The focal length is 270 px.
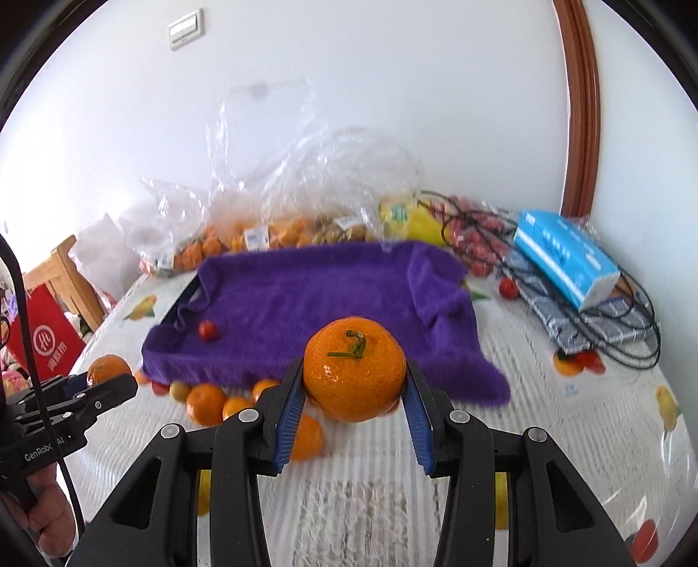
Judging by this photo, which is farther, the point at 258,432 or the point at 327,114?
the point at 327,114

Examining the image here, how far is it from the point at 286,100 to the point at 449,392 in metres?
0.416

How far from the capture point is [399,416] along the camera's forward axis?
0.670 ft

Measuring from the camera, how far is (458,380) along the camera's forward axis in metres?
0.201

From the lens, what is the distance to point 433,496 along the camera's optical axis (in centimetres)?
14.6

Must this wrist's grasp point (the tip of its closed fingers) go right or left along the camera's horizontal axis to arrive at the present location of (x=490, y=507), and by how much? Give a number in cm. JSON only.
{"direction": "right", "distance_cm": 3.0}

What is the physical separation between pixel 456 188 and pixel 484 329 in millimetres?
335

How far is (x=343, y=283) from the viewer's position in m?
0.348

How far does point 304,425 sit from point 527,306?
0.290 m

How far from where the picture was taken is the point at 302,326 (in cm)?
29.3

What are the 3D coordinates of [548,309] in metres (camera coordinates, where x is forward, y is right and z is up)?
(0.251, 0.224, -0.015)

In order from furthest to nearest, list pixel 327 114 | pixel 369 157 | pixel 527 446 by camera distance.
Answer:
pixel 327 114
pixel 369 157
pixel 527 446

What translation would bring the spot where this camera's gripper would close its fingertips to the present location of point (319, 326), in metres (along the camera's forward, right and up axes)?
(0.161, -0.038, 0.004)

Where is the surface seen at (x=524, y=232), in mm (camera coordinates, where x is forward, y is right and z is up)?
(322, 244, 91)

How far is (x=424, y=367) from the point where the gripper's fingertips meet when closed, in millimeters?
90

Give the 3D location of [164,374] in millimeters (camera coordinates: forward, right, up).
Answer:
(222, -200, -83)

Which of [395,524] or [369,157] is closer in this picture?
[395,524]

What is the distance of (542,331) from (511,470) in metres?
0.252

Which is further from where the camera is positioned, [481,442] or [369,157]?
[369,157]

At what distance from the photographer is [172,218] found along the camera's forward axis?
0.341 m

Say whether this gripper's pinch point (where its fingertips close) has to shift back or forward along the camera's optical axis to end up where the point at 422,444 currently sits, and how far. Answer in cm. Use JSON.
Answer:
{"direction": "back", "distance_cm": 5.5}

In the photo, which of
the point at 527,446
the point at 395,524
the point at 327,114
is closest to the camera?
the point at 527,446

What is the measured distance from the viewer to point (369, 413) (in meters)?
0.098

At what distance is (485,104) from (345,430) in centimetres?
56.0

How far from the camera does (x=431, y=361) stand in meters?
0.200

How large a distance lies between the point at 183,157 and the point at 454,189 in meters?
0.584

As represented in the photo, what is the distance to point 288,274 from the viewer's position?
1.233 feet
